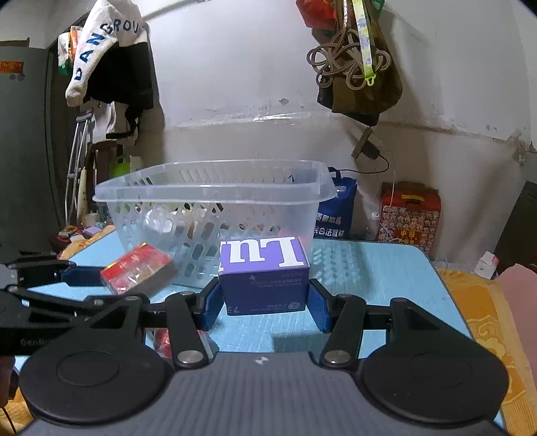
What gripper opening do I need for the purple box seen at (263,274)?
I'd estimate 5 cm.

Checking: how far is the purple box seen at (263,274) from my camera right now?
13 cm or so.

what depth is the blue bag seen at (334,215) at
That's 88 cm.

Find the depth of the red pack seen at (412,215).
It's about 88 cm away.

